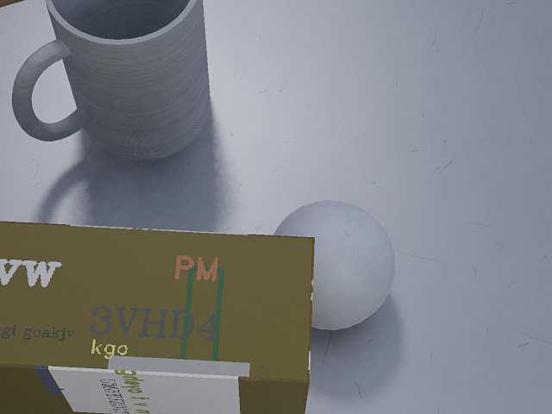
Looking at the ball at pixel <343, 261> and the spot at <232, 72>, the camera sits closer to the ball at pixel <343, 261>.
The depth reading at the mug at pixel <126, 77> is 52 centimeters.
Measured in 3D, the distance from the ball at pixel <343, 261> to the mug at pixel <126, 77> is 14 centimeters.
